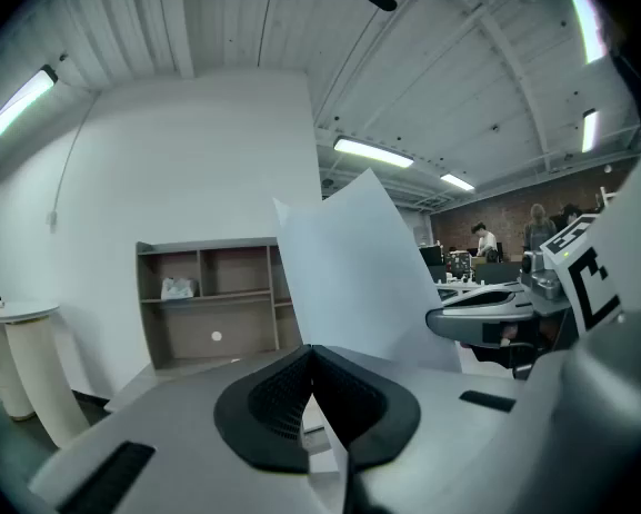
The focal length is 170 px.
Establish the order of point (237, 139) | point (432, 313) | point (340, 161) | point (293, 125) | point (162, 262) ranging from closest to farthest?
point (432, 313) < point (162, 262) < point (237, 139) < point (293, 125) < point (340, 161)

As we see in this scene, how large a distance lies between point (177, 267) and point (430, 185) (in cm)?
476.6

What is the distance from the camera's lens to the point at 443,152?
2.356 m

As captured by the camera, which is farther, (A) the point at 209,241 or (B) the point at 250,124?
(B) the point at 250,124

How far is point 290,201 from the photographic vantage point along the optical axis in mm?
930

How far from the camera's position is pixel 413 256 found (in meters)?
0.163

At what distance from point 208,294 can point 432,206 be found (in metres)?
5.797

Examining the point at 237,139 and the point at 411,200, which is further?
the point at 411,200

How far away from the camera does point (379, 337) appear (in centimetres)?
15.1

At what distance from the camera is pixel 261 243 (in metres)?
0.724

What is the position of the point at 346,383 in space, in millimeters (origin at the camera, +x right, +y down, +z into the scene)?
(14, 65, 74)

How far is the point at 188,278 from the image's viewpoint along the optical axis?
694mm

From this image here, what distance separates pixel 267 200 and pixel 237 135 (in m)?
0.496

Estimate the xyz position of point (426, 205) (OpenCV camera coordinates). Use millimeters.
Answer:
(3148, -1547, 4515)

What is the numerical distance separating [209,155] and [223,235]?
0.504 meters

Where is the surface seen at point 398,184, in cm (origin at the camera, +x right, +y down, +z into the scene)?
(172.0, -160.5, 340.8)

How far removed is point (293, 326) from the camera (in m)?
0.873

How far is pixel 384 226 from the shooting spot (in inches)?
6.37

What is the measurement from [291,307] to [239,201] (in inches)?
25.30

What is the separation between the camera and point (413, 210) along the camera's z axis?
14.843 feet

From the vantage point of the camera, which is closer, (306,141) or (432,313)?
(432,313)

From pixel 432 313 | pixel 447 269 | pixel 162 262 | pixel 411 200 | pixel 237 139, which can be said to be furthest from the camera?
pixel 411 200

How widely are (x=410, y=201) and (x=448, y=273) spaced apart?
291.1 centimetres
